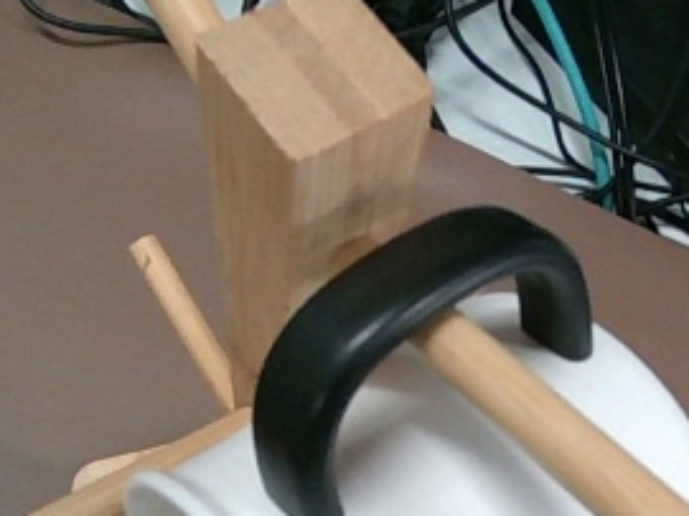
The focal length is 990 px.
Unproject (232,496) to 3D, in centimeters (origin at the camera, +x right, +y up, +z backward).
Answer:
(-1.8, -3.8, -16.0)

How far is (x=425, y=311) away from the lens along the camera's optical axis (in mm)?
147

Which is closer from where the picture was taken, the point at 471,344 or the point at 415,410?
the point at 471,344

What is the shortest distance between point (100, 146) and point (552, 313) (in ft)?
1.385

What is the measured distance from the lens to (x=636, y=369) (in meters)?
0.184

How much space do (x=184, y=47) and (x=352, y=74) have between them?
1.50 inches

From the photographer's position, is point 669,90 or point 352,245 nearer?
point 352,245

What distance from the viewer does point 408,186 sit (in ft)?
0.535

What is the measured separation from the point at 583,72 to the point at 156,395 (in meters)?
0.300

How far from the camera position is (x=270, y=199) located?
6.03 inches

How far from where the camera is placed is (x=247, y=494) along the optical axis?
6.31 inches

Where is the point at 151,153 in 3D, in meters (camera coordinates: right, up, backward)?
(-0.100, 0.054, -0.557)

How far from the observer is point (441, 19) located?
591mm

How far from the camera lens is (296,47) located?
0.147m

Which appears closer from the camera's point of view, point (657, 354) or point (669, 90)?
point (657, 354)

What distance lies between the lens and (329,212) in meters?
0.154

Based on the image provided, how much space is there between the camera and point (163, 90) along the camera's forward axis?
580 millimetres

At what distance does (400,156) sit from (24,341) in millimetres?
381

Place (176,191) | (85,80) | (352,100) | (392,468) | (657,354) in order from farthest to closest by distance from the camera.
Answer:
(85,80) → (176,191) → (657,354) → (392,468) → (352,100)

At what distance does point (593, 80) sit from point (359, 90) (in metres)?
0.456

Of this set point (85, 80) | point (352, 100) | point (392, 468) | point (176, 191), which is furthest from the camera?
point (85, 80)

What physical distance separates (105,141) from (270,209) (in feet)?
1.389

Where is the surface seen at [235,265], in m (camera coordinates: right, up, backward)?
(-0.020, -0.002, -0.191)
